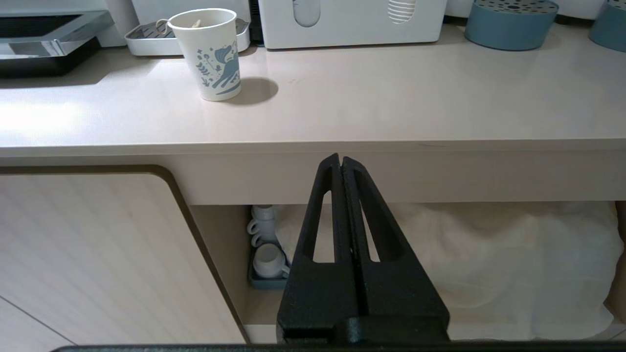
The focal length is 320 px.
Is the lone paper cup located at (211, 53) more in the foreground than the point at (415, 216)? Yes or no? Yes
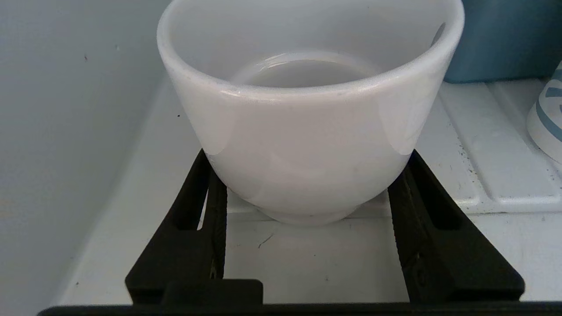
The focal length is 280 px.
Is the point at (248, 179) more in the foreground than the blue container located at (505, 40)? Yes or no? Yes
